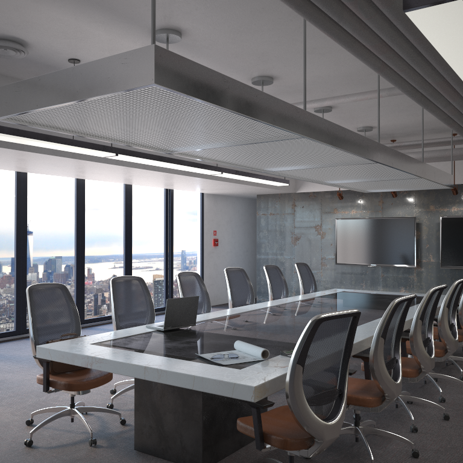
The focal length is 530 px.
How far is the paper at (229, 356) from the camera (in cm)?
360.2
